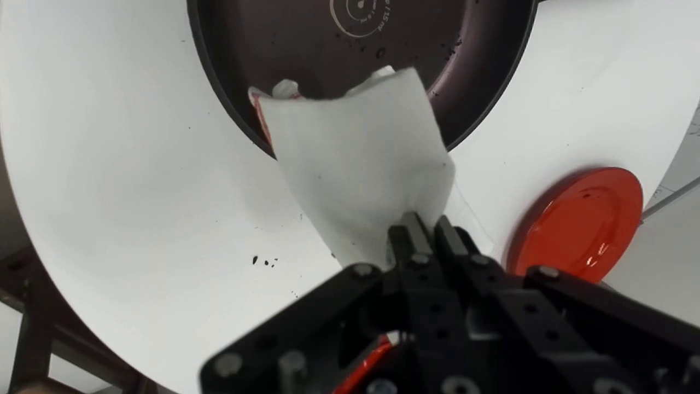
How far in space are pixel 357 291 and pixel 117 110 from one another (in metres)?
0.322

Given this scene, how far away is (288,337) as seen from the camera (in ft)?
0.301

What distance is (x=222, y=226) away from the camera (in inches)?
16.76

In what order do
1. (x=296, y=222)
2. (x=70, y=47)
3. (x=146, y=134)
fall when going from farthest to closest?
(x=296, y=222) > (x=146, y=134) > (x=70, y=47)

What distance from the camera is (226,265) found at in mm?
449

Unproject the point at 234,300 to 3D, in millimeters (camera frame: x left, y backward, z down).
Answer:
(135, -474, 121)

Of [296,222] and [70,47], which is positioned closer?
[70,47]

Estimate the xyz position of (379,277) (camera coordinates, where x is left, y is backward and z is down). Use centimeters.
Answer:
(-0.9, -11.8, 2.4)

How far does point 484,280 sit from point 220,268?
1.246 feet

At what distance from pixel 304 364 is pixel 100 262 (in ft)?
1.282

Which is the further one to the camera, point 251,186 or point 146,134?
point 251,186

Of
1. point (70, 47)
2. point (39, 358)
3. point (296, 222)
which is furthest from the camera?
point (39, 358)

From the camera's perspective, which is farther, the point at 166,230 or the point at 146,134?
the point at 166,230

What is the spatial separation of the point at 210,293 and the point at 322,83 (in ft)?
0.870

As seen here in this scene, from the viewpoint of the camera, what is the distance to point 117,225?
386 mm

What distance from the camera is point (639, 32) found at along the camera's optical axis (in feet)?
1.724

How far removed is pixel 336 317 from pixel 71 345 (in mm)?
797

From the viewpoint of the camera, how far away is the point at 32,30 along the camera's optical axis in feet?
0.983

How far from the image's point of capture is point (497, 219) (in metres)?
0.588

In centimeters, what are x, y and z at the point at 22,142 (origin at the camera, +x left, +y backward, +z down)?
(26.8, -32.9, -4.5)

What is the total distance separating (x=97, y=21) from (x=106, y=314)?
29.1 cm

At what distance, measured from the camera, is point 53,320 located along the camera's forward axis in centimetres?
68.7

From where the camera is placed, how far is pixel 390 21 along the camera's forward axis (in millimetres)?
388
